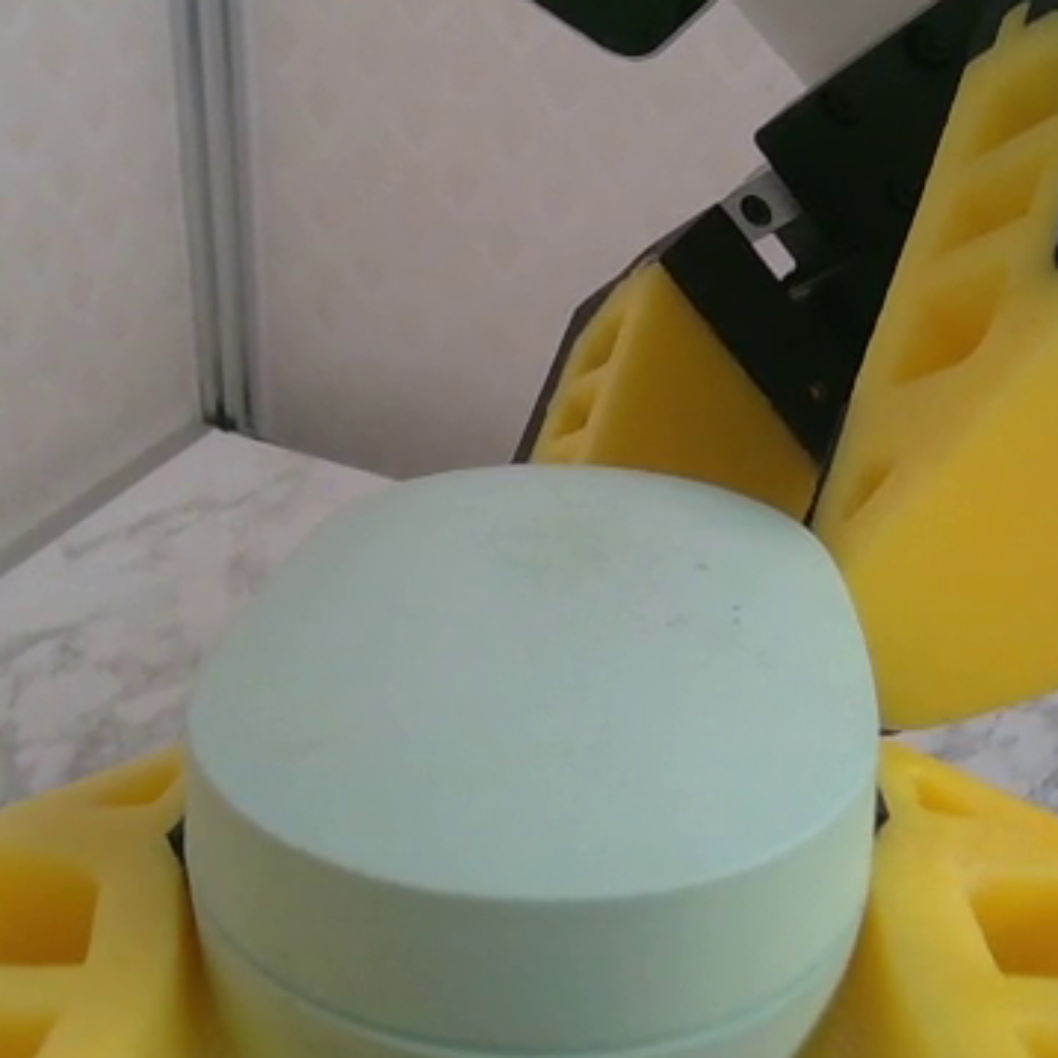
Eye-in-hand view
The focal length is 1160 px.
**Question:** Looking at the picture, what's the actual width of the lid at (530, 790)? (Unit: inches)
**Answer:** 1.6 in

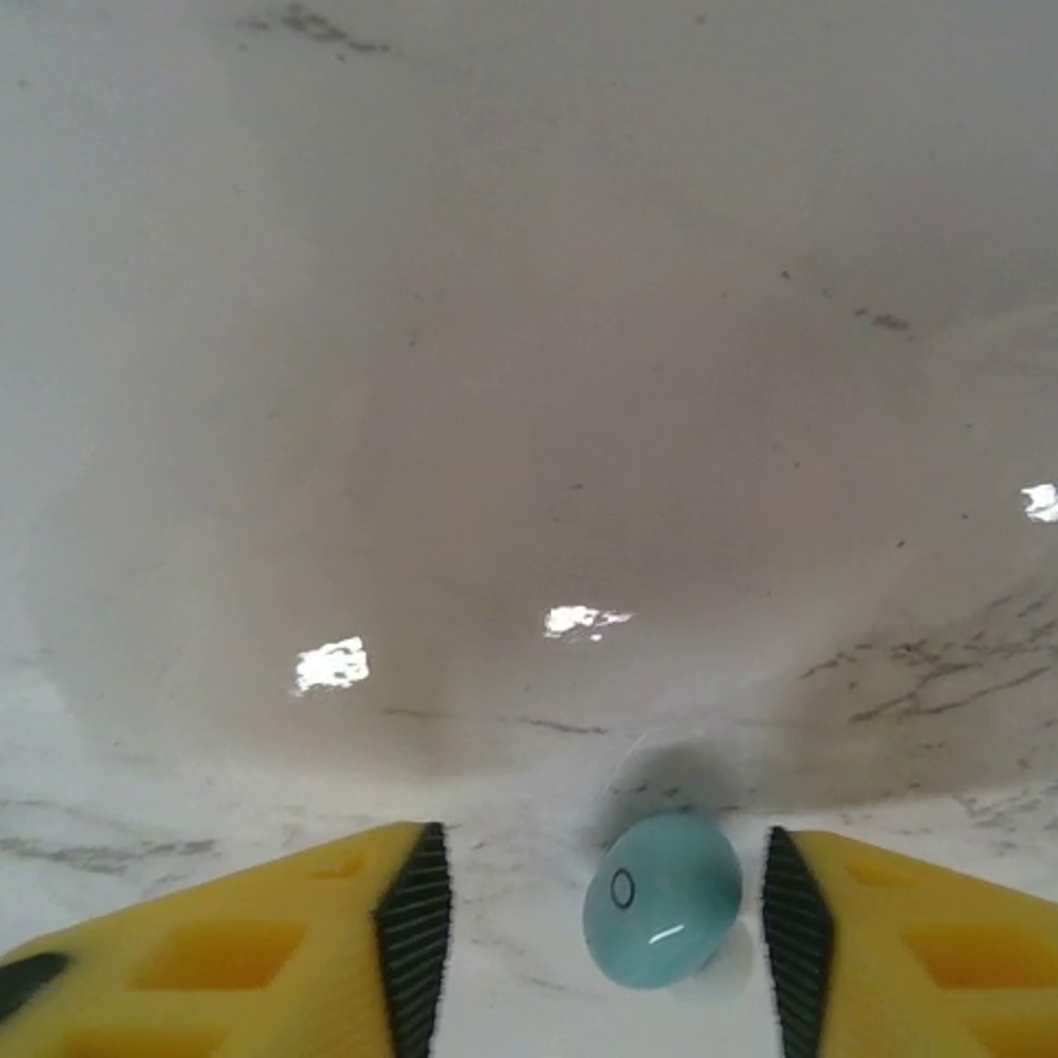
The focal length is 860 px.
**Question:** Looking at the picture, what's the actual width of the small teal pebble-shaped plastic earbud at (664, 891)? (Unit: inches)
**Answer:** 0.6 in

